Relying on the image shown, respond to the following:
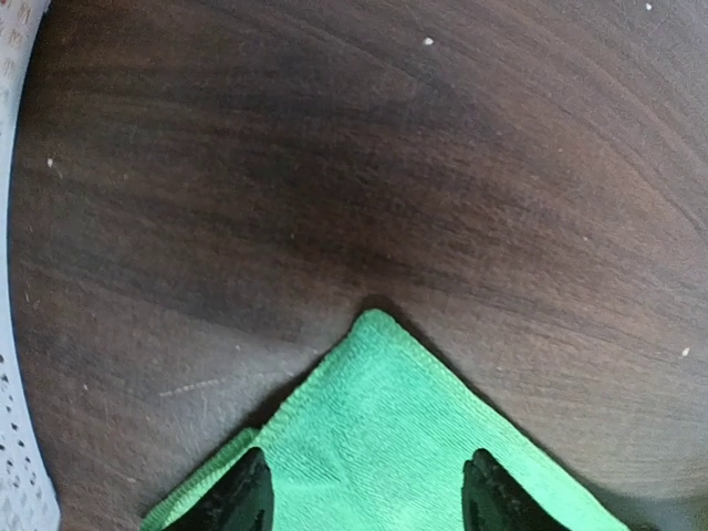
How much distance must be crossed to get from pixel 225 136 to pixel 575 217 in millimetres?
128

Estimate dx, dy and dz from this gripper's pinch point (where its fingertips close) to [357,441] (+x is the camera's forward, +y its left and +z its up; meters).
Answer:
(0.039, 0.003, -0.010)

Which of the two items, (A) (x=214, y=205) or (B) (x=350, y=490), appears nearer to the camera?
(A) (x=214, y=205)

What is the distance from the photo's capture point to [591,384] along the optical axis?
142 millimetres

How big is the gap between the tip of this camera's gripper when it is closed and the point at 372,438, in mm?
41

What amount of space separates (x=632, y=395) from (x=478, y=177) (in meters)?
0.138

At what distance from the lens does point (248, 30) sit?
10.1cm

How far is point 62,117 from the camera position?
0.323 ft

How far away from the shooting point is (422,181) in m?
0.117

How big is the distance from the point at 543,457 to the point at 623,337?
0.217 feet

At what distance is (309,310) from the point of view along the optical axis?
0.123 metres

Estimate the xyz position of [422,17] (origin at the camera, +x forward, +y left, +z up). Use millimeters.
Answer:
(105, -20, 89)

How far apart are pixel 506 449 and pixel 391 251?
10.1cm

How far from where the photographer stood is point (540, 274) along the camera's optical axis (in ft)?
0.421

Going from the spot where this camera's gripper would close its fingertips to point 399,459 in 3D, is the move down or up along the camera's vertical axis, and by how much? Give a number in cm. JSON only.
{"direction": "down", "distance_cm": 2.0}

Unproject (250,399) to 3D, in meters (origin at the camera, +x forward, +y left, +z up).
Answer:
(0.128, 0.041, -0.045)

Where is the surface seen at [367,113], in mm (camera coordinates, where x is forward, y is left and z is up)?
(111, -2, 52)

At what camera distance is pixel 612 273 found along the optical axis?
0.132 m

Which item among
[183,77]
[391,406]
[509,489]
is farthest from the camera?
[391,406]

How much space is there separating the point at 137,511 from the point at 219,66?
0.653 ft

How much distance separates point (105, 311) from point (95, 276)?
0.045 ft

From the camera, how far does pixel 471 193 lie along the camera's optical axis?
119 millimetres

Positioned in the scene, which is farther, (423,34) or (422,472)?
(422,472)

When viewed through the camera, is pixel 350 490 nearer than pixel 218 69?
No

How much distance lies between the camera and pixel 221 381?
125mm

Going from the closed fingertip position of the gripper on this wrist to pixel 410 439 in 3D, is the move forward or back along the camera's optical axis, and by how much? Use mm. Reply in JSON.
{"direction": "forward", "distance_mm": 43}

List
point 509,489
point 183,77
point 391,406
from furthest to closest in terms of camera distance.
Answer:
point 391,406, point 183,77, point 509,489
